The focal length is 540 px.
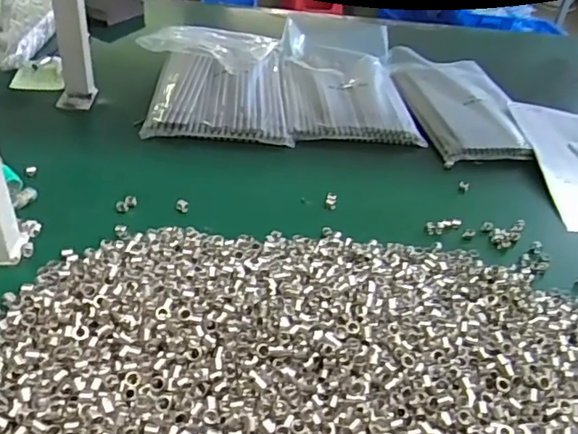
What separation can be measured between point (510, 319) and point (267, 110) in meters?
0.431

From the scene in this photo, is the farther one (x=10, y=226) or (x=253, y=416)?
(x=10, y=226)

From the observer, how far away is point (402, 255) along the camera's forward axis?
0.523 metres

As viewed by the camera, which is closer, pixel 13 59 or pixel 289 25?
pixel 13 59

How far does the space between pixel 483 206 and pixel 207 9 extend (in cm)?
76.3

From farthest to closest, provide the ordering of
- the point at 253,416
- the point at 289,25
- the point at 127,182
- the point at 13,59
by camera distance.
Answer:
1. the point at 289,25
2. the point at 13,59
3. the point at 127,182
4. the point at 253,416

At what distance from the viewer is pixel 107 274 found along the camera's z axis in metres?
0.442

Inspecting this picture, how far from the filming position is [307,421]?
0.362 m

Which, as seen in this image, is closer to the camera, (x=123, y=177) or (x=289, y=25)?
(x=123, y=177)

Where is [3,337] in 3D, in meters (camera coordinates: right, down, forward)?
(-0.210, 0.088, 0.413)

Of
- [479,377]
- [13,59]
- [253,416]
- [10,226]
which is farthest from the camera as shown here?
[13,59]

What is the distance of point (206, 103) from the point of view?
737 mm

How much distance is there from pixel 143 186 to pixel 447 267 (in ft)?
1.079

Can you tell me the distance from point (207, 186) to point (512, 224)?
0.342m

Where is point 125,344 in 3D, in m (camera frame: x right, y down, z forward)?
(-0.119, 0.093, 0.403)

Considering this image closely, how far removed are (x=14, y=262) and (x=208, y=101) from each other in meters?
0.349

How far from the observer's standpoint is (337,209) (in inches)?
23.36

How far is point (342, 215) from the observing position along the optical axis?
586 mm

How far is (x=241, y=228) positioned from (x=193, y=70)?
35.9 cm

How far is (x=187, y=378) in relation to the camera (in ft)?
1.246

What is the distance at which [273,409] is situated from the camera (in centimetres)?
36.3

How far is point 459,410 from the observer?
372 mm

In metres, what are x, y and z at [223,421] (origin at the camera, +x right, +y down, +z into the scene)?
(-0.042, 0.133, 0.357)
